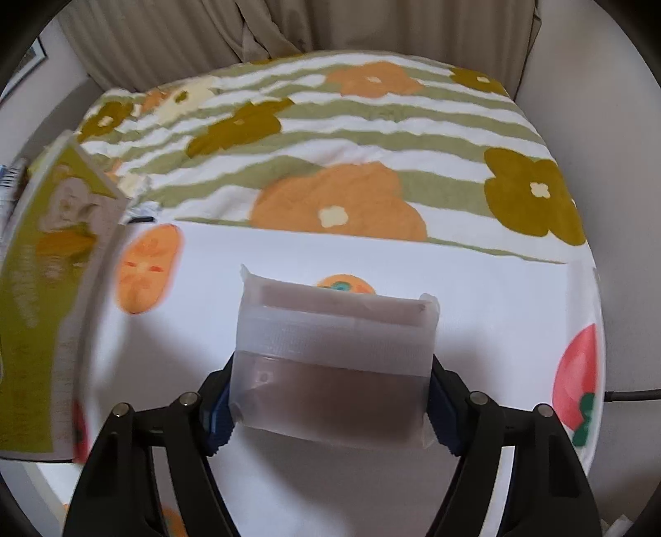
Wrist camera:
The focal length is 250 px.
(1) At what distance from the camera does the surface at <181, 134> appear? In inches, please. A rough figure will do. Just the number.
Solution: 21
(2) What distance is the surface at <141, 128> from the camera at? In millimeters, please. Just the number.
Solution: 587
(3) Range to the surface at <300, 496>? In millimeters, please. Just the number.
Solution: 99
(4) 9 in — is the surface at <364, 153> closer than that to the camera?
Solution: No.
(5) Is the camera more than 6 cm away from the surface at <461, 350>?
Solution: Yes.
